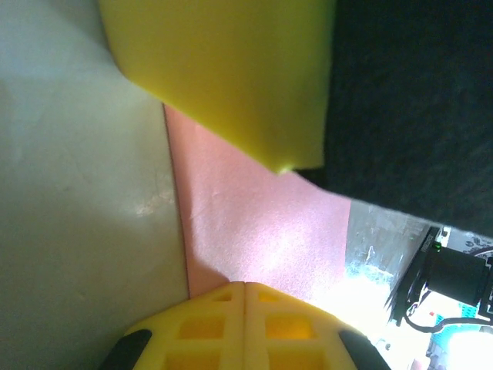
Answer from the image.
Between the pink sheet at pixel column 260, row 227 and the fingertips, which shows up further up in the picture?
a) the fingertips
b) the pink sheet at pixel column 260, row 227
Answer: b) the pink sheet at pixel column 260, row 227
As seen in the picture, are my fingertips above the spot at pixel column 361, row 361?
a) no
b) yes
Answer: b) yes
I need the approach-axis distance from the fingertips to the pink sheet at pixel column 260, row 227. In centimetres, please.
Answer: 1.2 centimetres
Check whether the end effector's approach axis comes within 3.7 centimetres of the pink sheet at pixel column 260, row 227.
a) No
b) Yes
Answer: b) Yes
